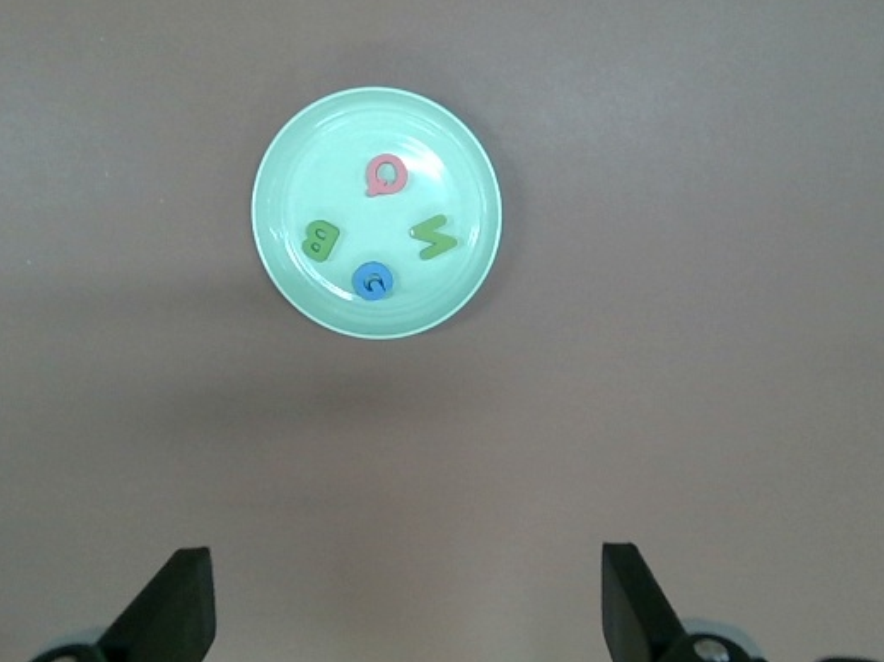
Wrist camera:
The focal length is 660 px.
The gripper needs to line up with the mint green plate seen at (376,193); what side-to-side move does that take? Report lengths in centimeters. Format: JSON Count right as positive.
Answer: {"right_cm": -4.6}
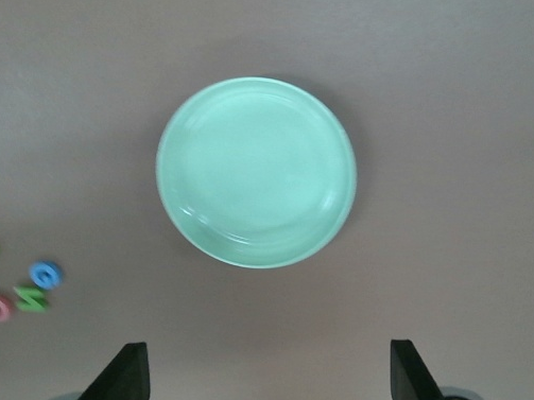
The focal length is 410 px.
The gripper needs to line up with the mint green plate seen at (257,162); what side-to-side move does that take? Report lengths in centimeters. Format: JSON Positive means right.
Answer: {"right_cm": -2.7}
